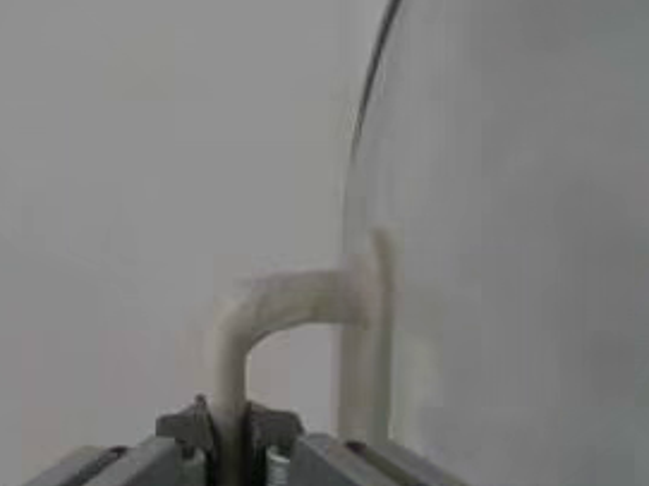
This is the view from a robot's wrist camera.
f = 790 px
The z-distance from the camera to the spot at pixel (147, 415) is 572 mm.
Along the camera's viewing axis, the spot at pixel (185, 374) is 576 mm out.
The z-distance from the camera to the spot at pixel (178, 173) is 555 mm.
The distance from the camera to the spot at pixel (63, 39) is 520 mm.
From the lens, the spot at pixel (161, 300) is about 564 mm away.
From the lens, the spot at pixel (185, 87) is about 548 mm away.
The spot at pixel (116, 199) has a depth from the camera of 546 mm.
